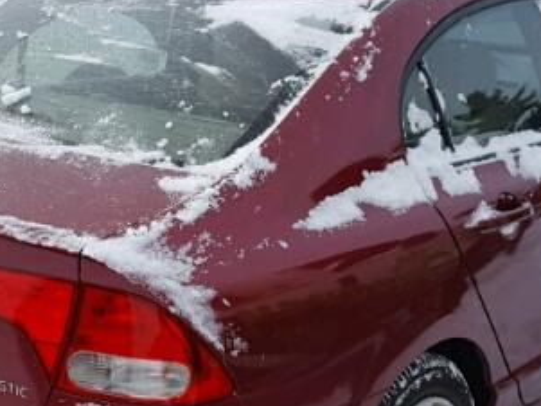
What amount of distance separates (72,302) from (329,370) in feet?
1.82

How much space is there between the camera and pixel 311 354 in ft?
7.27

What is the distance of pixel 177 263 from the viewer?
2.04 meters

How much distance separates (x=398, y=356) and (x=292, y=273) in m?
0.39

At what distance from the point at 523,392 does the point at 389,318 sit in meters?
0.81

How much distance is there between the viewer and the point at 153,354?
2.03 metres

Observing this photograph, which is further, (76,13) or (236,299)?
(76,13)

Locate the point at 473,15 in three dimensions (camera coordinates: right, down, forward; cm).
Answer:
(53, -49, 299)

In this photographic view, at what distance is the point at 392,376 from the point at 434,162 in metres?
0.54

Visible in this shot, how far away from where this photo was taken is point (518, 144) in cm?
300

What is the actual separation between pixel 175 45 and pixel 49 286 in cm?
92

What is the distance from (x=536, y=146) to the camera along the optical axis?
3.05 meters

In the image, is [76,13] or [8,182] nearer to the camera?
[8,182]

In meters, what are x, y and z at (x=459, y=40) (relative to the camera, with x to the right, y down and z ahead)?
(0.48, -0.42, 2.91)

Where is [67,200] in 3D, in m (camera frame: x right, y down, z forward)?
(-0.39, -0.01, 2.17)

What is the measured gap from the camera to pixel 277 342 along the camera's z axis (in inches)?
84.7

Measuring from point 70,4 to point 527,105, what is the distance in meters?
1.30

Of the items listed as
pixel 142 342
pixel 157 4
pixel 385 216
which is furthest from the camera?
pixel 157 4

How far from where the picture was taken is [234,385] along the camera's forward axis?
2.07 m

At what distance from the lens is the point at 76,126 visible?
2.57 metres

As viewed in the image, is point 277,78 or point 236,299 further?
point 277,78

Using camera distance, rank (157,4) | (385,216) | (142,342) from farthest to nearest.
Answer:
1. (157,4)
2. (385,216)
3. (142,342)

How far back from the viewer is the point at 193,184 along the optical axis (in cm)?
224
